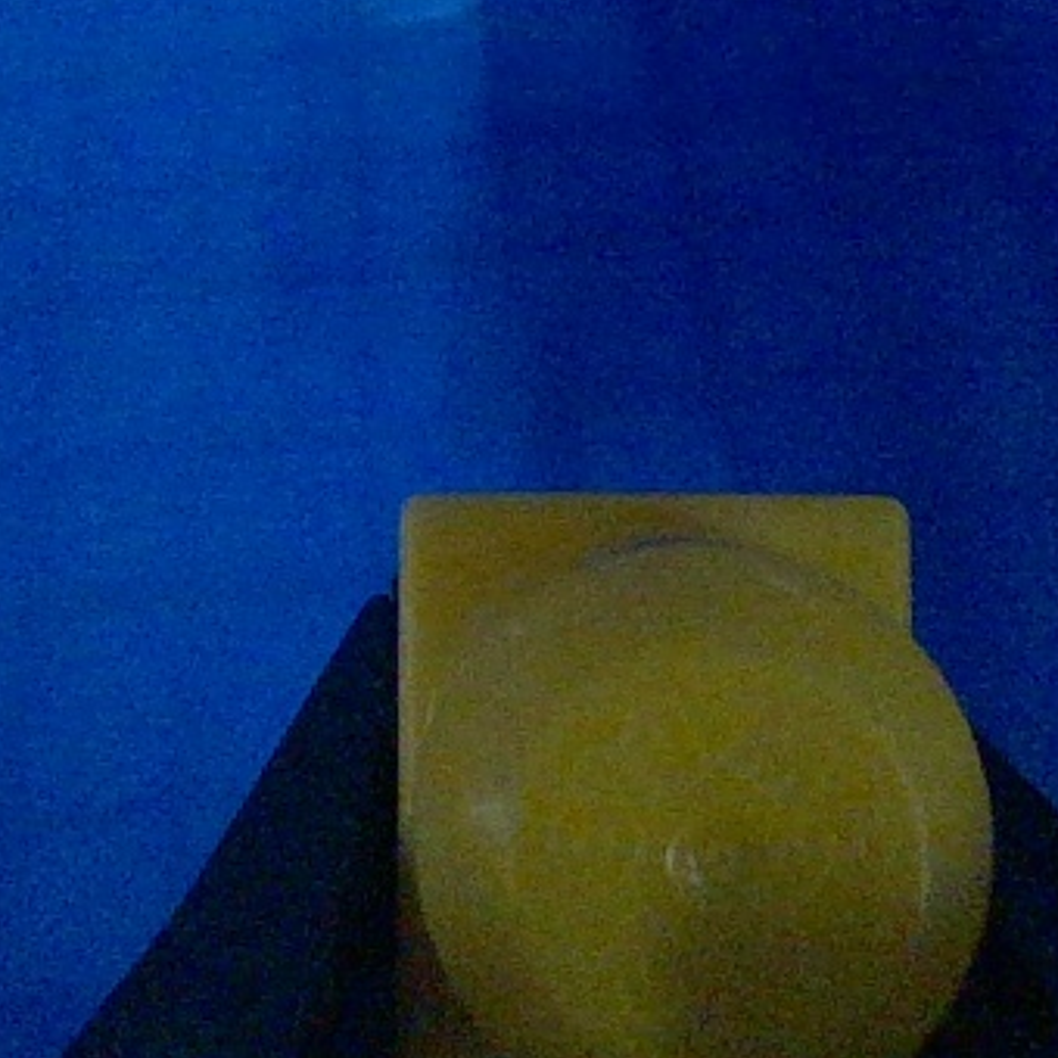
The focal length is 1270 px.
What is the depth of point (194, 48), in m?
0.287
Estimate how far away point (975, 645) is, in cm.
19.9
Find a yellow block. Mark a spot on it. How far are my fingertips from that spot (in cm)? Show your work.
Where the fingertips would meet: at (596, 652), depth ≈ 10.0 cm
Yellow block: at (698, 823), depth ≈ 6.5 cm
Forward = object depth - fingertip depth = 6.5 - 10.0 = -3.5 cm
Right of the fingertips ≈ 0.2 cm
Down from the fingertips ≈ 0.1 cm
Total distance = √(forward² + right² + down²) = √((-3.5)² + 0.2² + 0.1²) = 3.5 cm
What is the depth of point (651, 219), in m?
0.247
